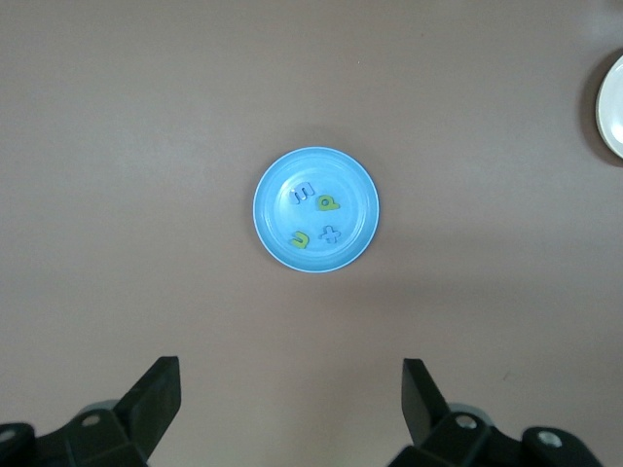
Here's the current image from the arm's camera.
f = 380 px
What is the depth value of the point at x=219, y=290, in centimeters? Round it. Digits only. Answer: 63
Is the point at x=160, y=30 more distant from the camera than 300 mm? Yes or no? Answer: yes
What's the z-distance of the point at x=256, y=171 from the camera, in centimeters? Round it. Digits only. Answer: 61
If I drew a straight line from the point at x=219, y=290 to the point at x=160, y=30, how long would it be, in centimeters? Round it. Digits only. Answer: 42
